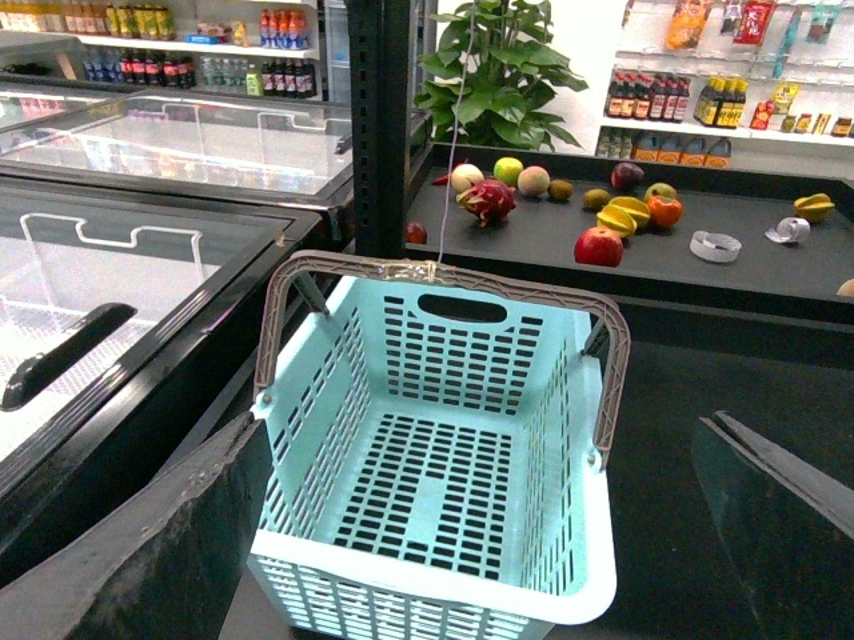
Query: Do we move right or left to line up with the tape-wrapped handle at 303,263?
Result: Left.
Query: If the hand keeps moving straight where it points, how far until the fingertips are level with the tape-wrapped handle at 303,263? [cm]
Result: 32.1 cm.
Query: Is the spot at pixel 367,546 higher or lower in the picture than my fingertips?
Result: Lower.
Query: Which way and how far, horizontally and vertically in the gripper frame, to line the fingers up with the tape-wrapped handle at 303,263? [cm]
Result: Left: 10.8 cm, down: 10.1 cm.
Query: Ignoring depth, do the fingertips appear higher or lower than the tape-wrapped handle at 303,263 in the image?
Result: Lower.
